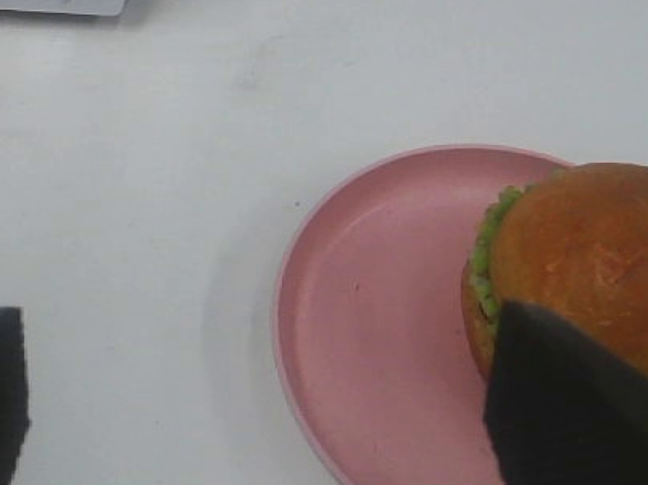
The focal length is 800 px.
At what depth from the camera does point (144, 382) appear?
381mm

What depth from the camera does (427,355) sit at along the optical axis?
39.0cm

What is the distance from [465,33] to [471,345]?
0.787 ft

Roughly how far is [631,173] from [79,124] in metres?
0.304

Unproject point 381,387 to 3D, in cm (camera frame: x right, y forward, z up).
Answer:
(2.5, 37.9, -6.5)

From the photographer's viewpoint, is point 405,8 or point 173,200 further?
point 405,8

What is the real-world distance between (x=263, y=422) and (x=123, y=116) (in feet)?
0.684

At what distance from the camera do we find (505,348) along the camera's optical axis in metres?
0.119

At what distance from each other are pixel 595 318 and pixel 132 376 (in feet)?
0.675

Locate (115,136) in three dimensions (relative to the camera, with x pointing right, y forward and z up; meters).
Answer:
(-0.124, 0.466, 0.063)

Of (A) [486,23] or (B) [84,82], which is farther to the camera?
(A) [486,23]

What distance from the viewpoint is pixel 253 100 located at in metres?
0.488

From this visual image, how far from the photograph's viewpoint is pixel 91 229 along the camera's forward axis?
428 mm

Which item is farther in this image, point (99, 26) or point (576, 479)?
point (99, 26)

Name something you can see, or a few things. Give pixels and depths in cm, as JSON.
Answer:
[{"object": "round pink plate", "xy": [371, 332], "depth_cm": 39.4}, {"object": "burger", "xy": [627, 269], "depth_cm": 30.1}]

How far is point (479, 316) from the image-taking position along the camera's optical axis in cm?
36.2

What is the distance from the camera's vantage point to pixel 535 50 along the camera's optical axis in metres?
0.526

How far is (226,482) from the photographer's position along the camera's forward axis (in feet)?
1.175
